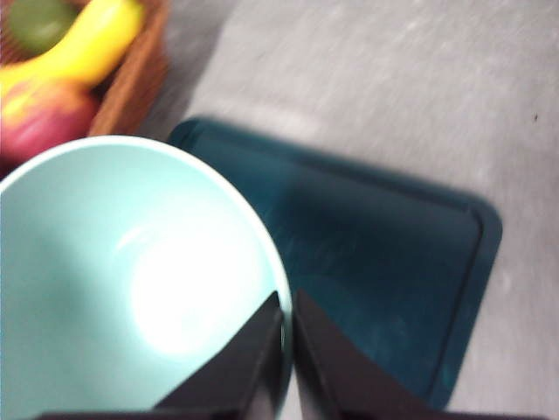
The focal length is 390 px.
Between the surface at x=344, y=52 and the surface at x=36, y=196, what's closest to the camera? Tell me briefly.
Looks like the surface at x=36, y=196.
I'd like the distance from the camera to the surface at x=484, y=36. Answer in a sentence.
I'd say 0.315 metres.
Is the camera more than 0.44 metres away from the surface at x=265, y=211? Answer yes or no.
No
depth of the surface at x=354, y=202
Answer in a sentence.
I'd say 0.297 metres.
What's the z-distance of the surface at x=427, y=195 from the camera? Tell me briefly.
Roughly 0.285 metres from the viewpoint.
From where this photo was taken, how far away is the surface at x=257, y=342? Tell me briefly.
Roughly 0.089 metres.
